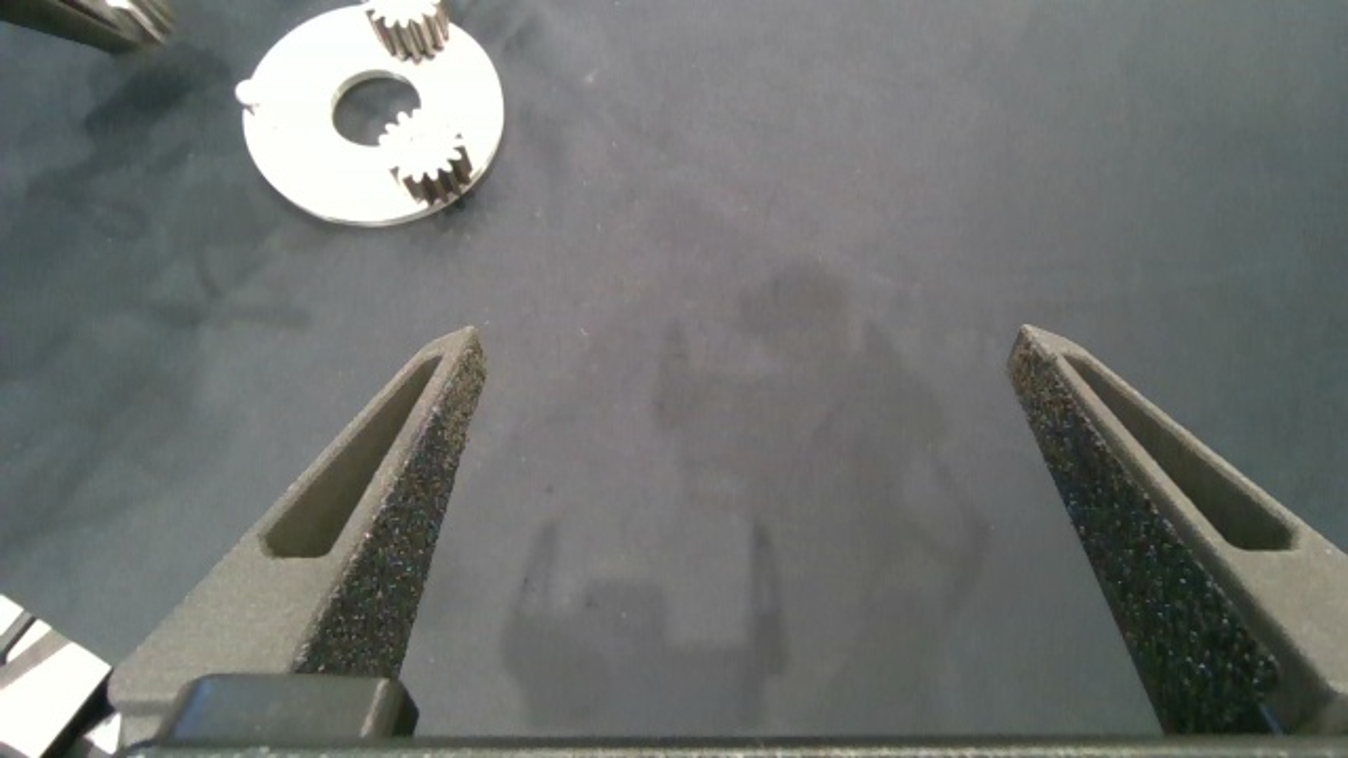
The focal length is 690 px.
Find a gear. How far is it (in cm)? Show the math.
Position in the image: (432, 165)
Endpoints: (401, 184), (454, 130)
Apparent size = √((454 − 401)² + (184 − 130)²) = 76 px
Physical size ≈ 3.9 cm
Depth = focal length × physical size / apparent size = 690 × 3.9 / 76 = 35.4 cm
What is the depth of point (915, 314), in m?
0.380
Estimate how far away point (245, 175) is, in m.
0.370
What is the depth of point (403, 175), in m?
0.347
